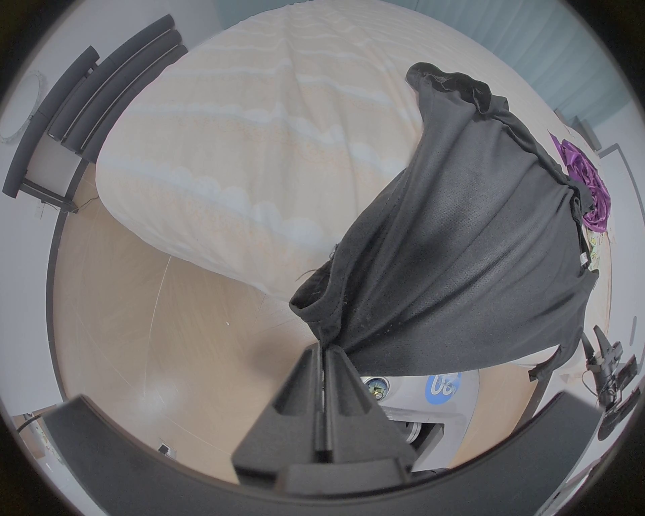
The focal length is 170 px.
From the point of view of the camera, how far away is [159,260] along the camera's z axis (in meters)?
0.52

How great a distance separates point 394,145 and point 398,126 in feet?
0.09

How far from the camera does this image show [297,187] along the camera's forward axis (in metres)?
0.11

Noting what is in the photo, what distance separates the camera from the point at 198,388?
462mm

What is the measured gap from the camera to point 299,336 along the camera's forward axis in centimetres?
51.5

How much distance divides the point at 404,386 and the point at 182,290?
704mm

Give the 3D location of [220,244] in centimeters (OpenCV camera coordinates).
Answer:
(-7.3, -1.0, 11.6)

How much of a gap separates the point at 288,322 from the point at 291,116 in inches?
20.34

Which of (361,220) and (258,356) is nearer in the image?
(361,220)

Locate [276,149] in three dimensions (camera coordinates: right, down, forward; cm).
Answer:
(-3.2, -7.7, 11.1)

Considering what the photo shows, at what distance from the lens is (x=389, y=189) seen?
0.11 meters

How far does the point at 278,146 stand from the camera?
111 millimetres

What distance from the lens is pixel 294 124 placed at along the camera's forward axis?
0.11 meters

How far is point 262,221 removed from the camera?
110 millimetres

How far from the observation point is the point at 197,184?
0.11 m

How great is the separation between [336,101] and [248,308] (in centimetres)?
55.4

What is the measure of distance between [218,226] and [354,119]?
136 mm

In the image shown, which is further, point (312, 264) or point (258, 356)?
point (258, 356)

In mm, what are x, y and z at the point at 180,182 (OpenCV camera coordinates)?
(-110, -59, 107)

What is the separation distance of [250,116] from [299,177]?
78 mm

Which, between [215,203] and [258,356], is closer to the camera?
[215,203]
